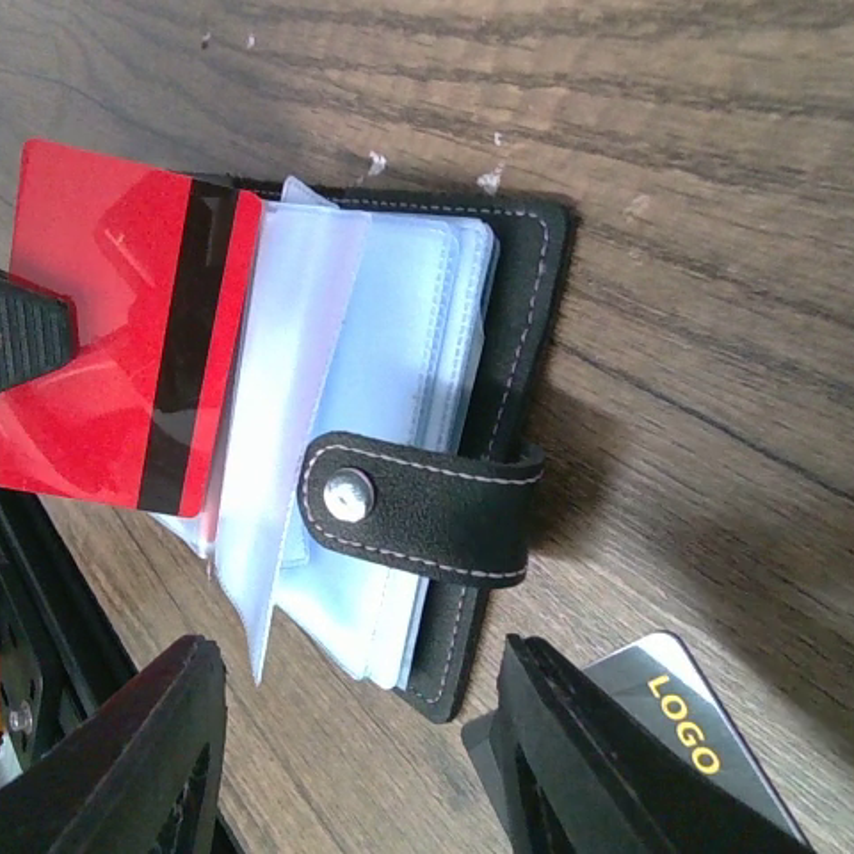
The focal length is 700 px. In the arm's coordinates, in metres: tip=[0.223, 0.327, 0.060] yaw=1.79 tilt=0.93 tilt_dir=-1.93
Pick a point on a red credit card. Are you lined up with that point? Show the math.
Red credit card: pixel (143, 244)
Going straight down, the gripper lands at: (553, 618)
Error right in the picture ≈ -0.083 m
Error up in the picture ≈ 0.078 m
Picture right, in the arm's axes = (cos(yaw), sin(yaw)) = (cos(1.79), sin(1.79)) = (-0.217, 0.976)
Picture up, in the arm's axes = (-sin(yaw), cos(yaw)) = (-0.976, -0.217)
Move = error right · picture right + error up · picture up = -0.083 · (-0.217, 0.976) + 0.078 · (-0.976, -0.217) = (-0.058, -0.098) m
New position = tip + move = (0.223, 0.327) + (-0.058, -0.098) = (0.165, 0.229) m
Length of the move = √((-0.058)² + (-0.098)²) = 0.114 m
Lined up (within 0.02 m)? 0.114 ≥ 0.02, so no
